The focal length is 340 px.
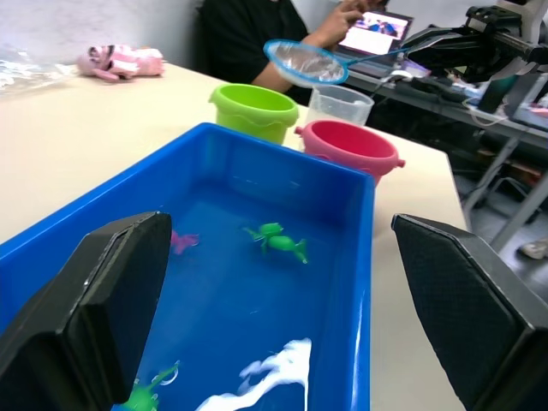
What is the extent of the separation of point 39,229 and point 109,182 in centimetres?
6.1

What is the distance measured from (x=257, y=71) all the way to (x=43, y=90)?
1.794 ft

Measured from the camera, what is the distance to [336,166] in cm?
34.4

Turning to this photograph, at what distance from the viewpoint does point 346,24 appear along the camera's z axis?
888mm

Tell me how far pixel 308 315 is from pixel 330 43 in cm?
84.4

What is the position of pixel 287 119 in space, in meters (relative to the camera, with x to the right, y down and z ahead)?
(0.020, -0.108, 0.422)

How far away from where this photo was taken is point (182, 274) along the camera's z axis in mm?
274

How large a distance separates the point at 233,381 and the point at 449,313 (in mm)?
171

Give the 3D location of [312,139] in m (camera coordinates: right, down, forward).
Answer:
(0.046, -0.073, 0.374)

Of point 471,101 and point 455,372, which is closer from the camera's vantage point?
point 455,372

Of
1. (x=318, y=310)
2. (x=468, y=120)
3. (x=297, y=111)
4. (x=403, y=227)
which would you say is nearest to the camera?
(x=403, y=227)

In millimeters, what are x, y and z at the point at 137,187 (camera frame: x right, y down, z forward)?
(-105, -13, 261)

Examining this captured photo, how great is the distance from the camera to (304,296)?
27.8 centimetres

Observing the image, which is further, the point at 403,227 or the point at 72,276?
the point at 403,227

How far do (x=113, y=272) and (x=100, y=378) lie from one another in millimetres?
20

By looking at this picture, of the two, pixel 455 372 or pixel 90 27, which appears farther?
pixel 90 27

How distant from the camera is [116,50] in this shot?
2.163ft

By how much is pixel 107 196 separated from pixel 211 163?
0.16 metres

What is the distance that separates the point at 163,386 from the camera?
0.638 ft

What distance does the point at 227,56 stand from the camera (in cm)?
94.1

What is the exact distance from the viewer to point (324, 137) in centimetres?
43.8

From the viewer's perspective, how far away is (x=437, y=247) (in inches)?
3.08

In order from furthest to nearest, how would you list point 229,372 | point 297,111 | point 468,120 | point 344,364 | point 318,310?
point 468,120 → point 297,111 → point 318,310 → point 229,372 → point 344,364
